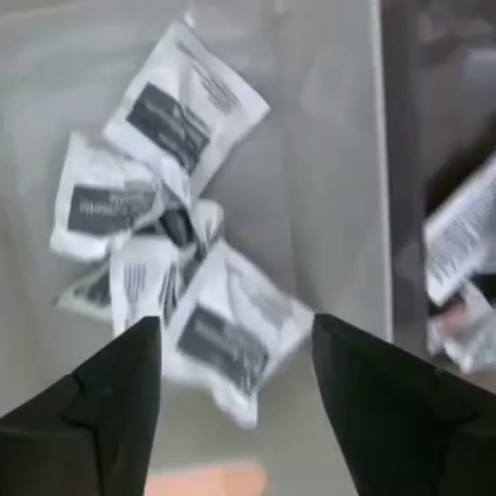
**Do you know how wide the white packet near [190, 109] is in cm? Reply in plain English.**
Somewhere near 4.8 centimetres.

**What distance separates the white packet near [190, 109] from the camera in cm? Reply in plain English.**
Depth: 18.3 centimetres.

